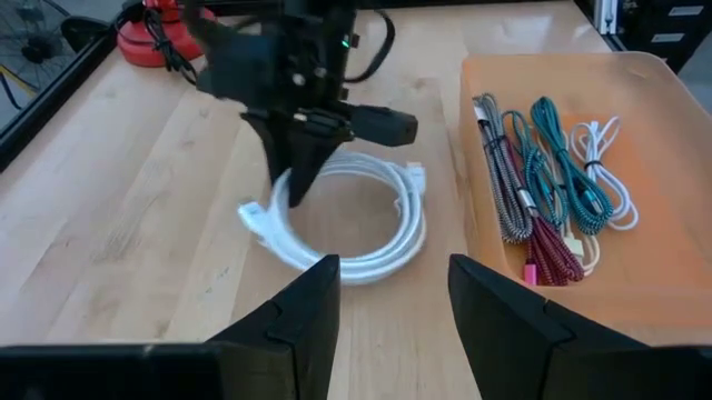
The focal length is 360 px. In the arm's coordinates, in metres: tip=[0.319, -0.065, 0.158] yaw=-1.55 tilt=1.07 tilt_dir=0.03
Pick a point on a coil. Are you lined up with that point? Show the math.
Coil: at (367, 235)
Going straight down, the gripper lands at: (382, 399)
Error right in the image: about -0.006 m
Error up in the image: about 0.130 m
Image right, in the arm's axes = (cos(yaw), sin(yaw)) = (cos(-1.55), sin(-1.55)) = (0.021, -1.000)
Image up, in the arm's axes = (-sin(yaw), cos(yaw)) = (1.000, 0.021)
Move = error right * image right + error up * image up = -0.006 * (0.021, -1.000) + 0.130 * (1.000, 0.021) = (0.130, 0.009) m
Target = tip + move = (0.319, -0.065) + (0.130, 0.009) = (0.449, -0.056) m
Distance to move = sqrt(0.130^2 + 0.009^2) = 0.130 m
Lined up (within 0.02 m)? 0.130 >= 0.02, so no
